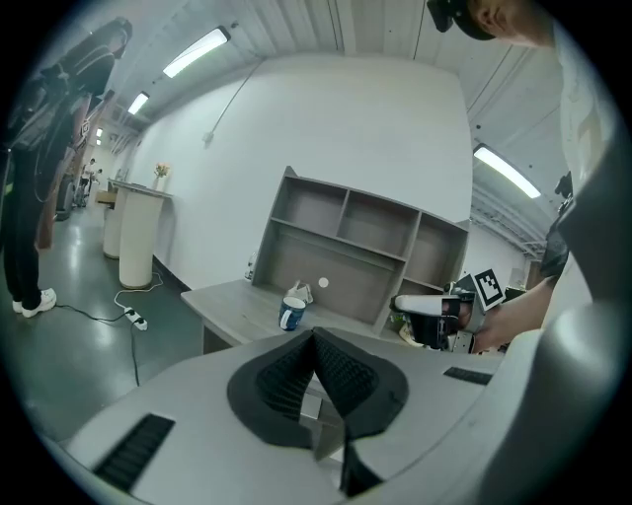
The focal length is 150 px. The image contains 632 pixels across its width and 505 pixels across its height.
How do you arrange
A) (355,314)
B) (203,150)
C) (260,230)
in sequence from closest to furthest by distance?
(355,314) < (260,230) < (203,150)

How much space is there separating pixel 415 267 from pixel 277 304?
67.3 cm

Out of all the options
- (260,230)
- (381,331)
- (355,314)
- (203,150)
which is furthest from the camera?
(203,150)

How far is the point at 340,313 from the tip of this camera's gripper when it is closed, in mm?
665

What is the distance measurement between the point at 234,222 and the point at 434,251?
117.3cm

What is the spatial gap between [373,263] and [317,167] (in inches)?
23.73

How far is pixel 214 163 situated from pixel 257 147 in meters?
0.412

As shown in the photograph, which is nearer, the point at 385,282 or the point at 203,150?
the point at 385,282

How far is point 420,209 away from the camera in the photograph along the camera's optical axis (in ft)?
1.738

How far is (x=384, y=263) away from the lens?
67.6cm

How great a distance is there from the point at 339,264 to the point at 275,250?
0.355 meters

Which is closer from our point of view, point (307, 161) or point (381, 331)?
point (381, 331)

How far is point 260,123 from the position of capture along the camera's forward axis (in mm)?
860

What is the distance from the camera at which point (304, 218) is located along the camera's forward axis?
76.9 cm

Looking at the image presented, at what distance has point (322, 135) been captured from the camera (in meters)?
0.760

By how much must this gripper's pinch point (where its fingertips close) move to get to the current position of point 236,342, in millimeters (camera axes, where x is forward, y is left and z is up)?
(225, 221, -191)

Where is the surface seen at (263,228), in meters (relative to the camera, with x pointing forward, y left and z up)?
(0.846, 0.313, 0.140)

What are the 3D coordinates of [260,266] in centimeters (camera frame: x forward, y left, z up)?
(72.0, 28.1, -7.5)

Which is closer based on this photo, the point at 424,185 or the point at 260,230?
the point at 424,185

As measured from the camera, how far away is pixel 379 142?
0.687 m

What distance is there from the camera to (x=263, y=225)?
33.31 inches

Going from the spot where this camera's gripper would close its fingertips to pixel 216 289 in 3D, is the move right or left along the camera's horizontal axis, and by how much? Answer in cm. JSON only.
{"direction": "left", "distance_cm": 41.3}

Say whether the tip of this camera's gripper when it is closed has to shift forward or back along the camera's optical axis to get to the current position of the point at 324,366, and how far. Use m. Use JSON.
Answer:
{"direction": "back", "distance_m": 0.026}

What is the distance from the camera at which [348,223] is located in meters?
0.727

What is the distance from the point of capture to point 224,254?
915 mm

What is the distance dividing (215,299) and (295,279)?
40.5 cm

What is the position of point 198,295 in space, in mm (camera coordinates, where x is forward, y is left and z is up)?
(440, 417, -155)
